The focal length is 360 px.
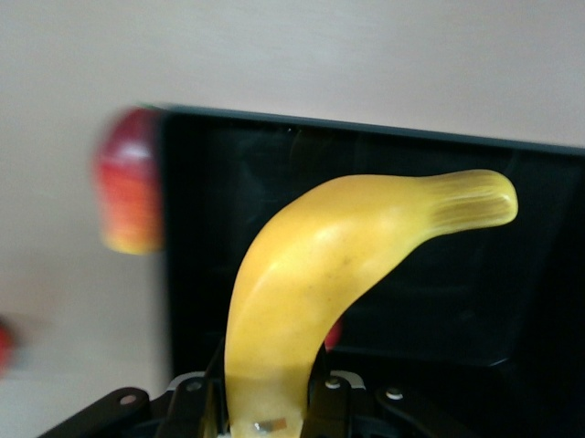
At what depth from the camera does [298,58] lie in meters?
0.267

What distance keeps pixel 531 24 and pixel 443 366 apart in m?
0.306

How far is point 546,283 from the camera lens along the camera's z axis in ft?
1.050

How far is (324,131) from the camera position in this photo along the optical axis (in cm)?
28.5

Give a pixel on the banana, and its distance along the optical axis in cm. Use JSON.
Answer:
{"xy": [338, 274], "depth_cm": 10.7}

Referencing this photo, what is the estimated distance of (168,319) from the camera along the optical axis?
0.845 feet

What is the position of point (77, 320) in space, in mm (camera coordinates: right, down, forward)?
(-226, 102, 364)

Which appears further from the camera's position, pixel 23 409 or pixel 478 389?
pixel 23 409

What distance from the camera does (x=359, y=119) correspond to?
0.282 meters

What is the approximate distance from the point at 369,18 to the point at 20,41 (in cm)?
26.6

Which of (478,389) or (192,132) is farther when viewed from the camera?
(478,389)

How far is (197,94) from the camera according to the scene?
11.01 inches

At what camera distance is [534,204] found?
0.982 feet

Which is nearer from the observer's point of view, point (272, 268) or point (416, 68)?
point (272, 268)

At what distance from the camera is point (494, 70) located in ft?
0.869

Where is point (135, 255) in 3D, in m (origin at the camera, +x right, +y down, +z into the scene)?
(-0.151, 0.031, 0.334)

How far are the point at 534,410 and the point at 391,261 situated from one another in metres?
0.325
